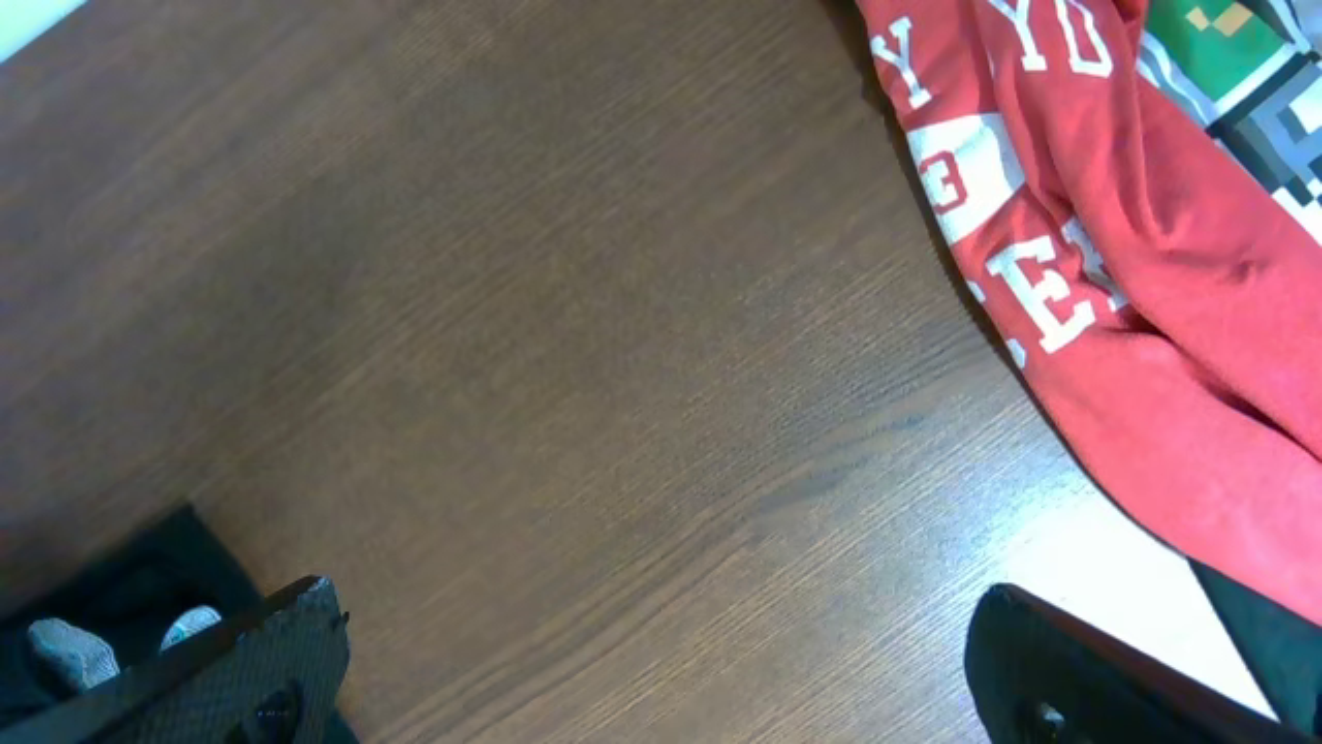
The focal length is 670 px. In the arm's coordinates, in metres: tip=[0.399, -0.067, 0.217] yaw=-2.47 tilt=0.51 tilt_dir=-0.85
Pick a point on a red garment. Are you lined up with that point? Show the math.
Red garment: pixel (1159, 323)
Spot straight below the gripper: (669, 482)
Gap right in the image ~ 0.216 m
Gap up in the image ~ 0.074 m
Image right, in the arm's axes = (cos(yaw), sin(yaw)) = (cos(-2.47), sin(-2.47)) = (-0.783, -0.622)
Image up, in the arm's axes = (-sin(yaw), cos(yaw)) = (0.622, -0.783)
Move = gap right * image right + gap up * image up = 0.216 * (-0.783, -0.622) + 0.074 * (0.622, -0.783) = (-0.123, -0.192) m
Target = tip + move = (0.399, -0.067) + (-0.123, -0.192) = (0.276, -0.259) m
Distance to move = sqrt((-0.123)**2 + (-0.192)**2) = 0.228 m
Lined up (within 0.02 m)? 0.228 >= 0.02, so no
